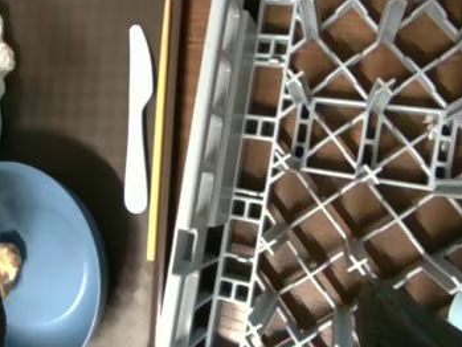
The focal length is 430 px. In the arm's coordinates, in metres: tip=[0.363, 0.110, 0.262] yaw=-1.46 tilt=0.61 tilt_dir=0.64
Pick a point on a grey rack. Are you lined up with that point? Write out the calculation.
Grey rack: at (405, 141)
Where the gripper would land if lowered straight down: (295, 230)
Offset right in the image ~ 0.079 m
Offset up in the image ~ 0.068 m
Image right, in the arm's axes = (cos(yaw), sin(yaw)) = (cos(-1.46), sin(-1.46)) = (0.111, -0.994)
Image up, in the arm's axes = (-sin(yaw), cos(yaw)) = (0.994, 0.111)
Move = offset right * image right + offset up * image up = 0.079 * (0.111, -0.994) + 0.068 * (0.994, 0.111) = (0.076, -0.071) m
Target = tip + move = (0.363, 0.110) + (0.076, -0.071) = (0.439, 0.039) m
Distance to move = sqrt(0.076**2 + (-0.071)**2) = 0.104 m
Lined up (within 0.02 m)? 0.104 >= 0.02, so no
